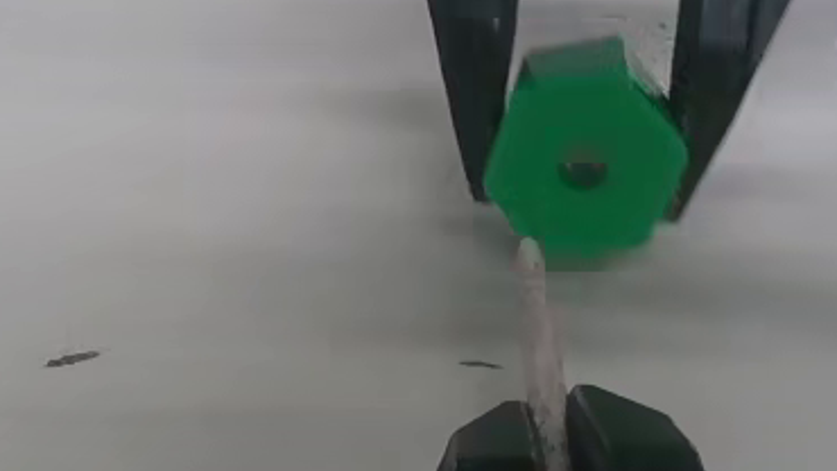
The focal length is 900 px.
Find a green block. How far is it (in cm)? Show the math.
Pixel: (587, 164)
Endpoints: (557, 252), (624, 52)
Apparent span = √((624 − 557)² + (252 − 52)²) = 211 px
True span ≈ 3.2 cm
Distance = focal length × true span ÷ apparent span = 900 × 3.2 ÷ 211 = 13.6 cm
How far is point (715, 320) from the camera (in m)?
0.14
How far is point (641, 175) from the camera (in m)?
0.14
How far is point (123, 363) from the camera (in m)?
0.14
